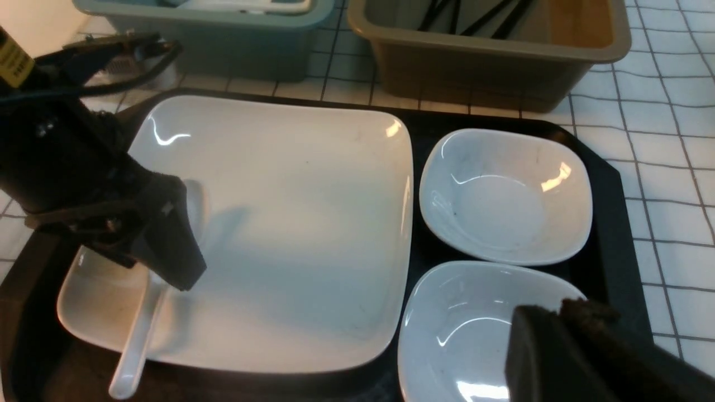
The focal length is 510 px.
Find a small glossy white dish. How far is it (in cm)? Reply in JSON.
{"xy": [505, 186], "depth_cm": 43.6}
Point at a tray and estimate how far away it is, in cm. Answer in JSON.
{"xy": [56, 369], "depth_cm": 34.5}
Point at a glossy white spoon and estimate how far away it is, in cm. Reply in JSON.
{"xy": [130, 367], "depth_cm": 33.5}
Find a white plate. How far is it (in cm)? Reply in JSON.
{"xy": [289, 309], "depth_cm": 37.2}
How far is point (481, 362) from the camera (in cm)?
34.8
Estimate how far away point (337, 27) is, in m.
0.577
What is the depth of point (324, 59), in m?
0.546
